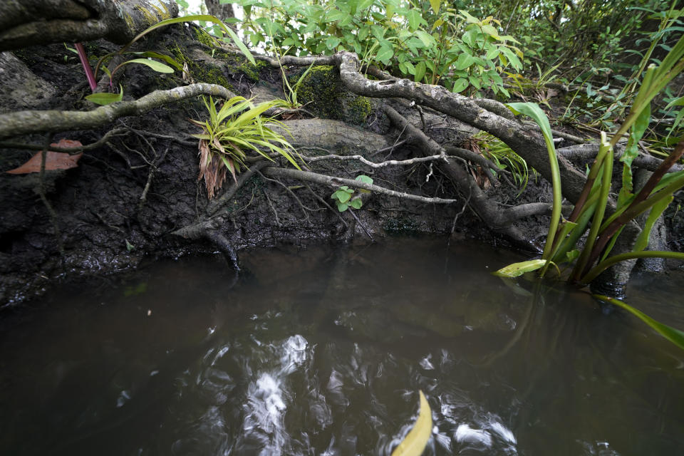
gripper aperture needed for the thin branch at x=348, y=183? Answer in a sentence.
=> It measures about 21 millimetres.
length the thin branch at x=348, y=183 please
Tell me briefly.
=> close to 567 millimetres
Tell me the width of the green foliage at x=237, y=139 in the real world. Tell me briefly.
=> Around 218 millimetres, I'd say.
